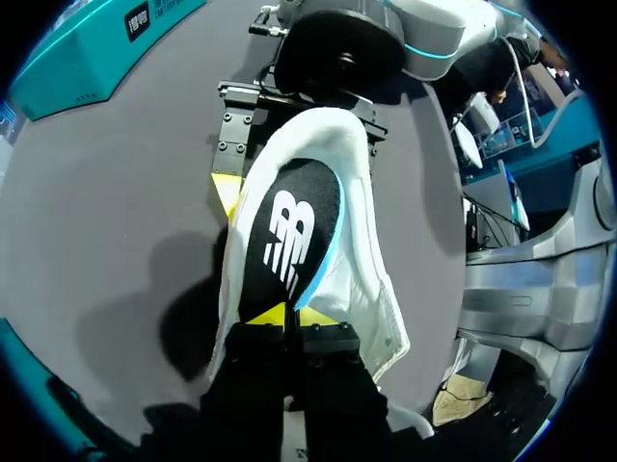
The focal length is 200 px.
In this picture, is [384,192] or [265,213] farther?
[384,192]

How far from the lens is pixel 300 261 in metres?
0.108

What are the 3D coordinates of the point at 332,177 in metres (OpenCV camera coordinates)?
(0.016, -0.029, 0.107)

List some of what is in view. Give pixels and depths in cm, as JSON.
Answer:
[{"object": "dark insole", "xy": [291, 231], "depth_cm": 10.8}, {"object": "shoe", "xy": [358, 242], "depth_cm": 11.1}]

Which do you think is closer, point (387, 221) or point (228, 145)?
point (228, 145)

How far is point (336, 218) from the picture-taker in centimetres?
10.8

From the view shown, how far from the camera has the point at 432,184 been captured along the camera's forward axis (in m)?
0.272

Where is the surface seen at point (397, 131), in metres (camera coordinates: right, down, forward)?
(0.147, -0.152, 0.262)

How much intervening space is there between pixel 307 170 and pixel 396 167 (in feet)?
0.644

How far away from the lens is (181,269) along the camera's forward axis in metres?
0.154

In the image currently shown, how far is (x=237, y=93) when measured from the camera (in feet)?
0.363

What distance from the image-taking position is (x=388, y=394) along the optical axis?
7.98 inches

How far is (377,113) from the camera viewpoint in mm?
132

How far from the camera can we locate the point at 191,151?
168mm

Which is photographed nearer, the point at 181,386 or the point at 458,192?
the point at 181,386

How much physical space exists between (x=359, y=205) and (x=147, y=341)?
0.215 meters

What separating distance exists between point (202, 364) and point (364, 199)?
196 millimetres

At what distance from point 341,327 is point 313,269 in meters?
0.035
